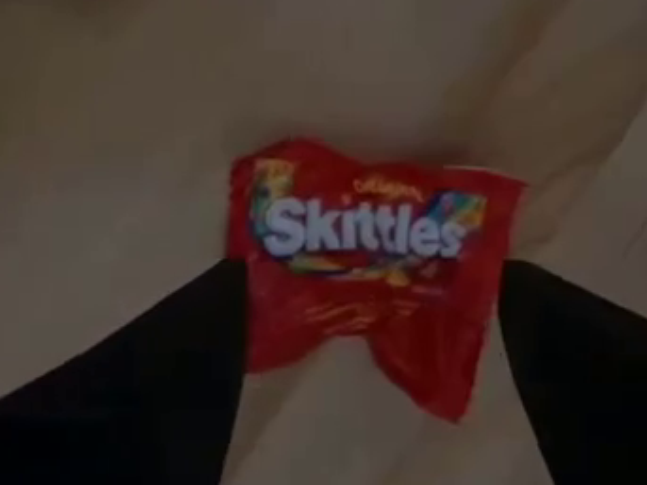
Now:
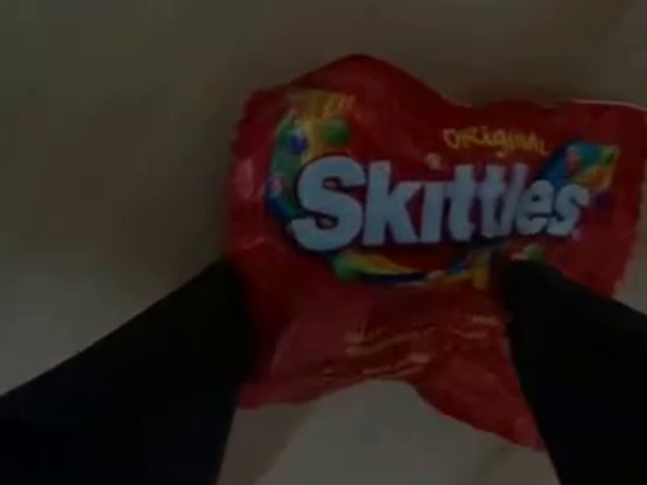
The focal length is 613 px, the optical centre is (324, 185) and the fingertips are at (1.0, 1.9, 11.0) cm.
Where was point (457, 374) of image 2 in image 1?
[395, 334]
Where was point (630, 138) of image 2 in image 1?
[493, 192]
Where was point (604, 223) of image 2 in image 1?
[481, 251]
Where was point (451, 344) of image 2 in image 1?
[389, 311]
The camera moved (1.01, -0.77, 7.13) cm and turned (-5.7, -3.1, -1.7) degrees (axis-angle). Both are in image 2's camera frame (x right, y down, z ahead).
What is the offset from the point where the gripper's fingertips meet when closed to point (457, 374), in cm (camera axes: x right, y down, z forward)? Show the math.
Same point in image 1: (395, 334)
Lens distortion: small
Corrected for the turn = (395, 334) rotated by (5.7, 3.1, 1.7) degrees = (424, 274)
Parallax in y = 274 - 374 = -100 px
Pixels from centre = 274 - 185 = 89 px
Depth = (focal length * move down - pixels from centre * move ahead) / parallax = (613 * (-0.77) - 89 * 7.13) / (-100) = (-472.01 - 634.57) / (-100) = -1106.58 / (-100) = 11.1 cm
Right of the camera = (x - centre x) * depth / focal length = (457 - 324) * 11.1 / 613 = 2.4 cm
Down from the camera = (y - centre y) * depth / focal length = (374 - 185) * 11.1 / 613 = 3.4 cm
Offset = (right, down, depth) - fingertips = (2.4, 3.4, 11.1) - (1.0, 1.9, 11.0) = (1.4, 1.5, 0.1) cm
Between the fingers? maybe
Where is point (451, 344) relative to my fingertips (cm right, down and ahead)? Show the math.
Same point in image 1: (389, 311)
Lens distortion: small
Corrected for the turn = (389, 311) rotated by (5.7, 3.1, 1.7) degrees = (419, 251)
Parallax in y = 251 - 344 = -93 px
Pixels from centre = 251 - 185 = 66 px
Depth = (focal length * move down - pixels from centre * move ahead) / parallax = (613 * (-0.77) - 66 * 7.13) / (-93) = (-472.01 - 470.58) / (-93) = -942.59 / (-93) = 10.1 cm
Right of the camera = (x - centre x) * depth / focal length = (451 - 324) * 10.1 / 613 = 2.1 cm
Down from the camera = (y - centre y) * depth / focal length = (344 - 185) * 10.1 / 613 = 2.6 cm
Offset = (right, down, depth) - fingertips = (2.1, 2.6, 10.1) - (1.0, 1.9, 11.0) = (1.1, 0.7, -0.9) cm
Between the fingers? yes
